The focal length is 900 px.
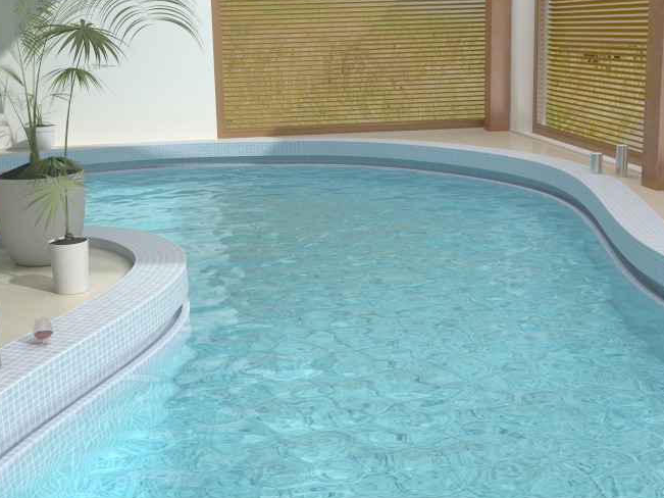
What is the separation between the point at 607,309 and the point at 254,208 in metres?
4.43

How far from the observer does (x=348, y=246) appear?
7.79 m

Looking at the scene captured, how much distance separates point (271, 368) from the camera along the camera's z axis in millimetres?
5070

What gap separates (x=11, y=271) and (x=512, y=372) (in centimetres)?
346

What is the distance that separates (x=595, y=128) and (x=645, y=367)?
13.5 m

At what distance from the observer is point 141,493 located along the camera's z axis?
3.76 meters

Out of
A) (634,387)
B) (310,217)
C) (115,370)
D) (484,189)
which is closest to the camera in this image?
(634,387)

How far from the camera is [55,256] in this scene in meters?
5.58

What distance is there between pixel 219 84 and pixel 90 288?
7.81m

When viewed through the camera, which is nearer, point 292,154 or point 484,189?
point 484,189

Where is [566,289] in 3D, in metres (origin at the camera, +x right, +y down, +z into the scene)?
(1.64, 0.28, 6.44)

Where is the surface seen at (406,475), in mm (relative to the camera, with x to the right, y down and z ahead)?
(312, 949, 3881)

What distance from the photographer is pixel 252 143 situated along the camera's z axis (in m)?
12.3

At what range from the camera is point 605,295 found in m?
6.28

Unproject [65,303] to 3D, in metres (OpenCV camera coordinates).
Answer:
(-1.62, 0.33, 5.46)

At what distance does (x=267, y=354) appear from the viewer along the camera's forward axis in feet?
17.4

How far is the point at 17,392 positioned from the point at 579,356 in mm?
3020

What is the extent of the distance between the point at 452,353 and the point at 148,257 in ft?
7.32

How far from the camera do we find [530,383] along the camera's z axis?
15.8 ft

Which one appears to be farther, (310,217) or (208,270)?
(310,217)

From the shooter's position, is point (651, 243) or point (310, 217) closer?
point (651, 243)

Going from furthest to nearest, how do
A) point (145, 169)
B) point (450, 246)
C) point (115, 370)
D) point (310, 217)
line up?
point (145, 169) > point (310, 217) > point (450, 246) > point (115, 370)

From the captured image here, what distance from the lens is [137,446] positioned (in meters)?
4.17
